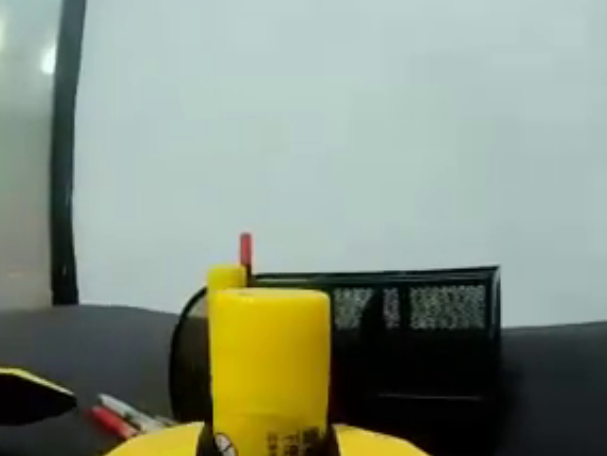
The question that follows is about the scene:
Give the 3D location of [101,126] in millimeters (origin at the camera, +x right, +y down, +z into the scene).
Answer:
(-456, -229, 931)

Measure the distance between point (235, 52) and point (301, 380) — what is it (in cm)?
73.8

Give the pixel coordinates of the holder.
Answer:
(399,318)

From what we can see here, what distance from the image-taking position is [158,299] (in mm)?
835

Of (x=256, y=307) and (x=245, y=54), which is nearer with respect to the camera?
(x=256, y=307)

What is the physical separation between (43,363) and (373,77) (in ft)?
1.880

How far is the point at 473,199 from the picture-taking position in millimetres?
558

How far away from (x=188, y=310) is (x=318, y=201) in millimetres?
371

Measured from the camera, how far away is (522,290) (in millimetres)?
527

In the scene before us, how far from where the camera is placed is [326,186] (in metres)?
0.663

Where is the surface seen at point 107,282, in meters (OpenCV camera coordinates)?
(-0.426, 0.121, 0.916)

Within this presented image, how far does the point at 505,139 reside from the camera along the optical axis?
534 mm

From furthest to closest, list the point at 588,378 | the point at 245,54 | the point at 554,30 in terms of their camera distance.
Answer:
the point at 245,54 > the point at 554,30 > the point at 588,378

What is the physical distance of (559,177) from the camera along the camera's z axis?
501mm

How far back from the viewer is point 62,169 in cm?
97.2

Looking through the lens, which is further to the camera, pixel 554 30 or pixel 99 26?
pixel 99 26

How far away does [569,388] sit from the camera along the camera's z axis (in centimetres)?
29.3

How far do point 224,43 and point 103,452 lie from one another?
0.703m
